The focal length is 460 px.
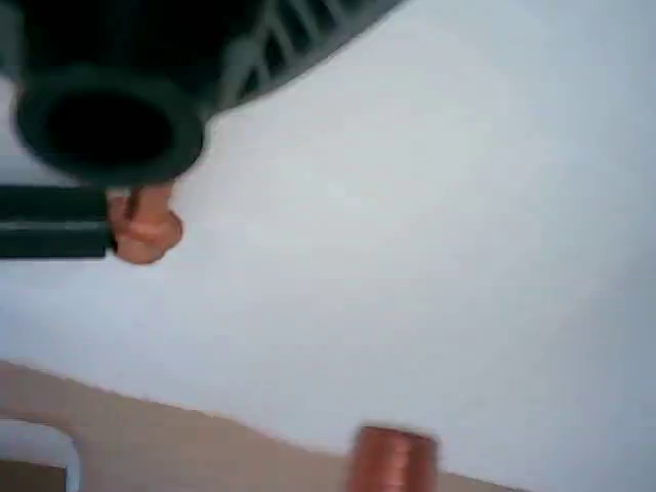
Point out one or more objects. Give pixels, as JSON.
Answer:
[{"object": "black hollow tube sleeve", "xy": [108, 127]}]

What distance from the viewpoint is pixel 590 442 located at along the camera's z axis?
18.6cm

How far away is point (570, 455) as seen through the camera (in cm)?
18.5

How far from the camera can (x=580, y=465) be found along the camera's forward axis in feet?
0.596
